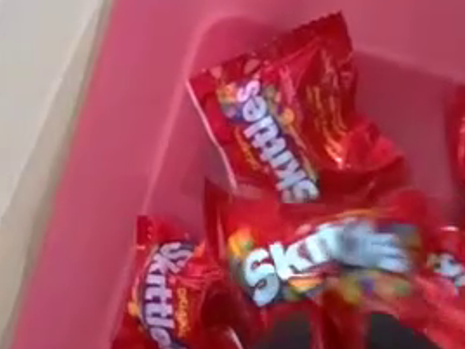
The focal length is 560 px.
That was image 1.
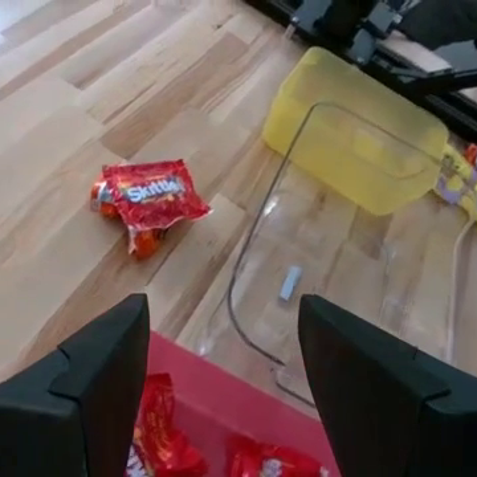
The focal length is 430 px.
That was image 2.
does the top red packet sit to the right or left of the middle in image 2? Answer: left
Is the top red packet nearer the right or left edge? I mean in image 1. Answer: right
